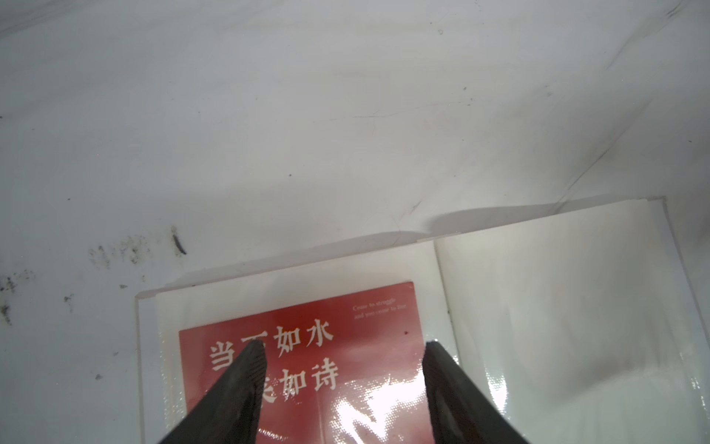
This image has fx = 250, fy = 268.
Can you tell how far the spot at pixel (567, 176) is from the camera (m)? 0.202
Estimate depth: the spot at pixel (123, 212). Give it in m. 0.160
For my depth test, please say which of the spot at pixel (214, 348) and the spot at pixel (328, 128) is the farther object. spot at pixel (328, 128)
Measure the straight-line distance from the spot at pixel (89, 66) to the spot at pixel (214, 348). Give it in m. 0.200
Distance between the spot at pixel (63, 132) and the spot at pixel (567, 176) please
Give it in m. 0.367
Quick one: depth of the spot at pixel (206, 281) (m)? 0.159
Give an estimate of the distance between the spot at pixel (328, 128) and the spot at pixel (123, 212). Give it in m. 0.144
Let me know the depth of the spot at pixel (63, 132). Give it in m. 0.163
